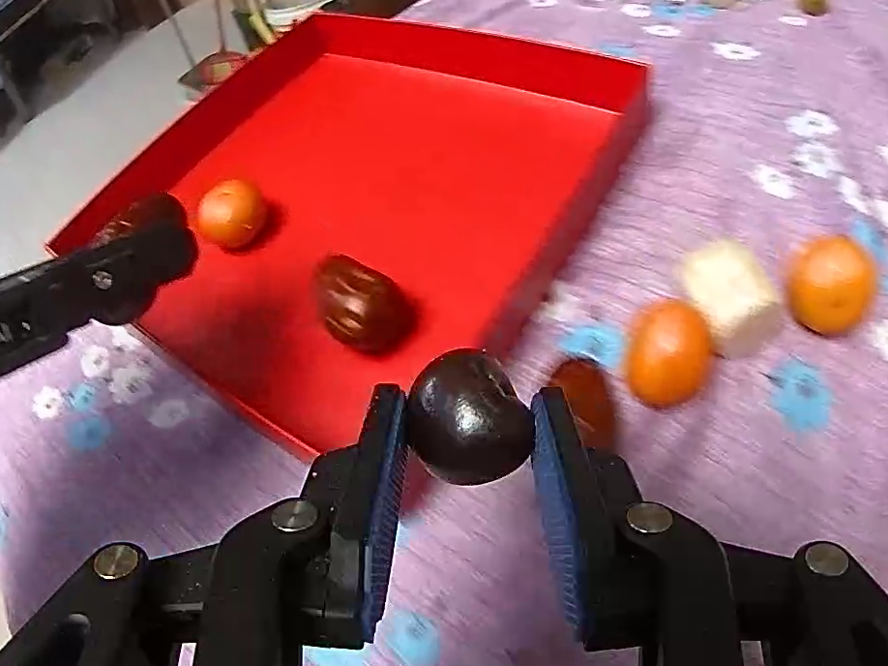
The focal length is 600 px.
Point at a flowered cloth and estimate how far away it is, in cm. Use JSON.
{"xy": [828, 133], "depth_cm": 26.7}
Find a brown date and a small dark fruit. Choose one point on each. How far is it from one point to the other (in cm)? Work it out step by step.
Brown date: pixel (366, 312), depth ≈ 21.1 cm
Small dark fruit: pixel (468, 425), depth ≈ 10.9 cm
Gap across the image ≈ 3.7 cm
Depth gap = 21.1 - 10.9 = 10.2 cm
Total distance = sqrt(gap across the image^2 + depth gap^2) = sqrt(3.7^2 + 10.2^2) = 10.9 cm
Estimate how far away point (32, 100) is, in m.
2.875
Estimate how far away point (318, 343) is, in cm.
23.5
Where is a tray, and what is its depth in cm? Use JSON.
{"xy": [447, 159], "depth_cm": 29.9}
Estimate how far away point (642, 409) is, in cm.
19.2
